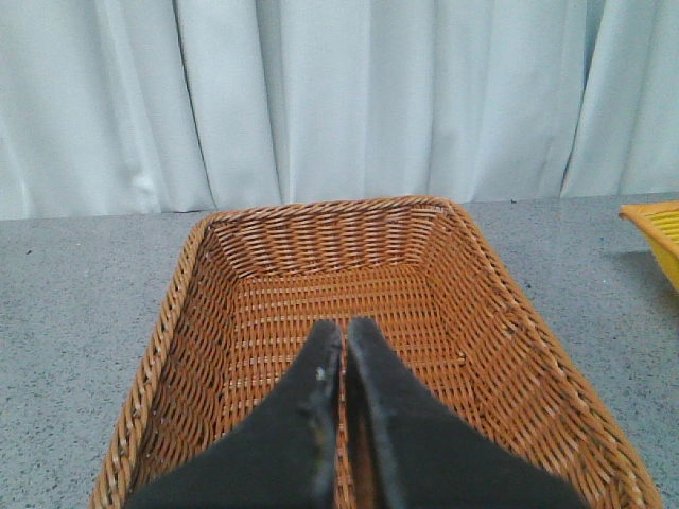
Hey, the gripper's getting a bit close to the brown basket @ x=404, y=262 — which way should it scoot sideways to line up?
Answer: Right.
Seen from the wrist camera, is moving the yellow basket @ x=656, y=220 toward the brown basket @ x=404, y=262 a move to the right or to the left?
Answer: Left.
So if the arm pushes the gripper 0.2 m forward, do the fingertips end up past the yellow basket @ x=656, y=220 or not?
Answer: No.
